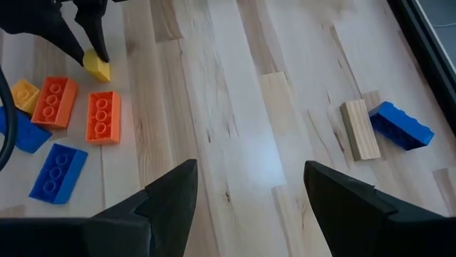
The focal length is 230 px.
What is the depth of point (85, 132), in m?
0.300
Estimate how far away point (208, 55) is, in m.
0.330
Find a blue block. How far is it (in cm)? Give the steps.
Pixel: (65, 160)
Endpoints: (47, 201), (70, 148)
Apparent span = √((70 − 47)² + (201 − 148)²) = 58 px
True span ≈ 6.3 cm
Distance from the camera = focal length × true span / apparent span = 230 × 6.3 / 58 = 25.0 cm
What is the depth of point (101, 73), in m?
0.301
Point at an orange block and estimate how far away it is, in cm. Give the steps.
Pixel: (103, 115)
Endpoints: (103, 92), (103, 143)
Apparent span = 143 − 92 = 51 px
True span ≈ 6.6 cm
Distance from the camera = focal length × true span / apparent span = 230 × 6.6 / 51 = 29.8 cm
